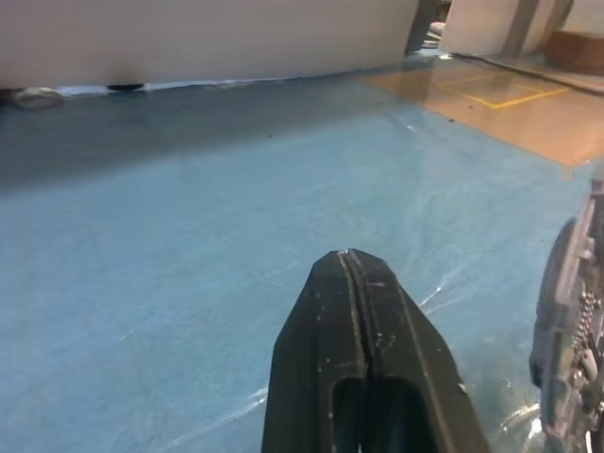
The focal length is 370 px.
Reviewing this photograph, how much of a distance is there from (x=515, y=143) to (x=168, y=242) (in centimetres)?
39.2

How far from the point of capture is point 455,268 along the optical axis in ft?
0.797

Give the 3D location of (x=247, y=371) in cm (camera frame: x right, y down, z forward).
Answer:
(-2.6, 6.7, 17.6)

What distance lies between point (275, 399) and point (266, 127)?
1.291ft

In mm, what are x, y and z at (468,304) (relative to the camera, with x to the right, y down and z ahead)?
(98, 44, 218)

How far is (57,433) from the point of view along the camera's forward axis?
0.150 m

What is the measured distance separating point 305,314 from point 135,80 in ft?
1.689

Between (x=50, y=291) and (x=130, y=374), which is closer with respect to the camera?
(x=130, y=374)

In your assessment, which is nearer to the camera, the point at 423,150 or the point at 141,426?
the point at 141,426

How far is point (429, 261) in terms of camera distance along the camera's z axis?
0.247 meters

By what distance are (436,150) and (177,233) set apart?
11.15 inches

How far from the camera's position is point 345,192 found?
0.314 metres

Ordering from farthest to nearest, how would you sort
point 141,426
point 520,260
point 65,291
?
1. point 520,260
2. point 65,291
3. point 141,426

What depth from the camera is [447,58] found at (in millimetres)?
797

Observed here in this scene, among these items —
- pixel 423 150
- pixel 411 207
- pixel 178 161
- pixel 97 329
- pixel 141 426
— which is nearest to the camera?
pixel 141 426

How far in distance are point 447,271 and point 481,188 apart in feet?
0.435

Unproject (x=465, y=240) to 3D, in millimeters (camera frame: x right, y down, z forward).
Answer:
(119, 7, 268)

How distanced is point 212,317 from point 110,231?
0.112m

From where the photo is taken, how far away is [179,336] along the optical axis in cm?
19.1

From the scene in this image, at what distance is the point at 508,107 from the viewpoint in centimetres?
54.2

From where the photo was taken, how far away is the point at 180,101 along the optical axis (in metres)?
0.482

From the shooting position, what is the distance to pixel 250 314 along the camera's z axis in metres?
0.204

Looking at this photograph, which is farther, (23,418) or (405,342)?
(23,418)
